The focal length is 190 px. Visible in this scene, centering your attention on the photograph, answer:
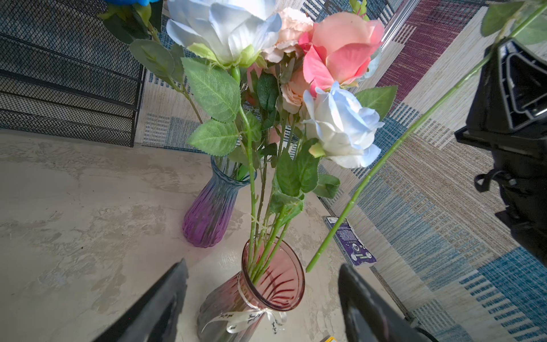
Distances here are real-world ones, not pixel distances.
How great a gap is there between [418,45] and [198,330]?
1.03 meters

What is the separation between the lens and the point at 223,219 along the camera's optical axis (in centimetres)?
43.2

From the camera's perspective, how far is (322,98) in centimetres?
15.3

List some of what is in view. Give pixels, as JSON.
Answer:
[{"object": "purple-and-blue fluted glass vase", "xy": [212, 207]}]

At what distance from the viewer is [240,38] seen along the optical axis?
0.470 ft

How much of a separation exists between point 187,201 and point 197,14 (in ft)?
1.61

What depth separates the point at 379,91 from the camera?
0.19m

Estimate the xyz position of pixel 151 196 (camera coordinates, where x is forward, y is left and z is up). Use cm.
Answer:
(50.1, 29.1, -7.7)

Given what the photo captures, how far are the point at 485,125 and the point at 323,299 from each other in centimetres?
50.2

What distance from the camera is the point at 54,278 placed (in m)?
0.31

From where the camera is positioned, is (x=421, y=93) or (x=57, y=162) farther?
(x=421, y=93)

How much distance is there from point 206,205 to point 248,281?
0.21 m

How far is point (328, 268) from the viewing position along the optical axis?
2.027 feet

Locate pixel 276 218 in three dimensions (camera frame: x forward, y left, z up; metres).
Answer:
(0.271, -0.019, -0.070)

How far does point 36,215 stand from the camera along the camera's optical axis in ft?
1.18

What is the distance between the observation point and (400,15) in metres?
0.73

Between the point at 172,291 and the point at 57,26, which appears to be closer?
the point at 172,291

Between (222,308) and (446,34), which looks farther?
(446,34)
